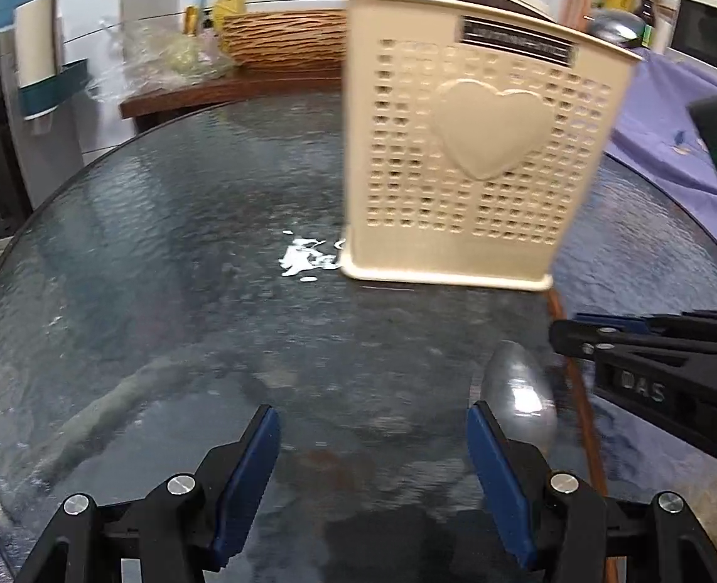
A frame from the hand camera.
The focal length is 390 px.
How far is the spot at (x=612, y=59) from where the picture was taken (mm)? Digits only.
123
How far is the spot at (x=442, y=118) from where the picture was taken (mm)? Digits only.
156
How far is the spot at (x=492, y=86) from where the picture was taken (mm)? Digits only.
144
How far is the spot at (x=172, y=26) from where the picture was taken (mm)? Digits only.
834
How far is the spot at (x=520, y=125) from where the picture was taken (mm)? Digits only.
154
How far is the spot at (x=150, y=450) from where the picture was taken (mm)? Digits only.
141
